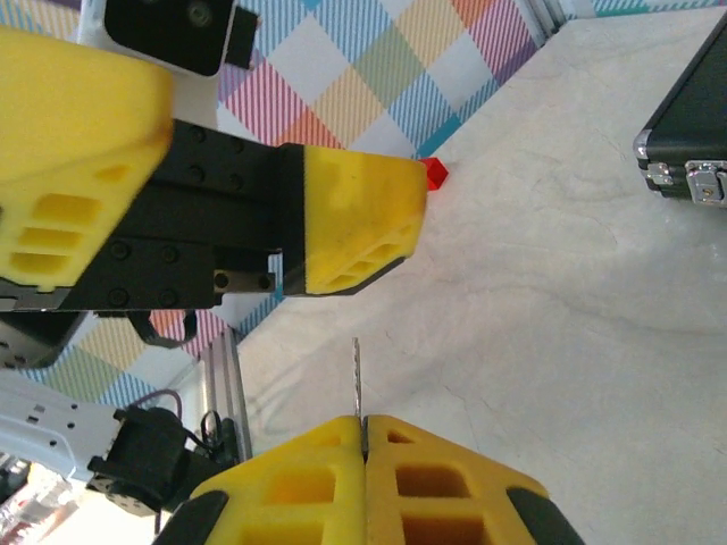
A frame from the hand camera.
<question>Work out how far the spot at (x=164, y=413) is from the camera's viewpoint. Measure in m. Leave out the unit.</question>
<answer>0.461</answer>
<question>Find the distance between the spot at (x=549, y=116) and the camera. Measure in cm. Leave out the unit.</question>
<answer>54.1</answer>
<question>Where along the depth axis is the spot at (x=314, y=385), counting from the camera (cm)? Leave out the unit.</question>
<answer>52.0</answer>
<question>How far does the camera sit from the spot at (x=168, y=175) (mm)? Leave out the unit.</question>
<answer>154</answer>
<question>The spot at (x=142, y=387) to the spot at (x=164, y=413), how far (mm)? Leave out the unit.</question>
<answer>370</answer>
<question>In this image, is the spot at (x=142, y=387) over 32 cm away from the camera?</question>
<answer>yes</answer>
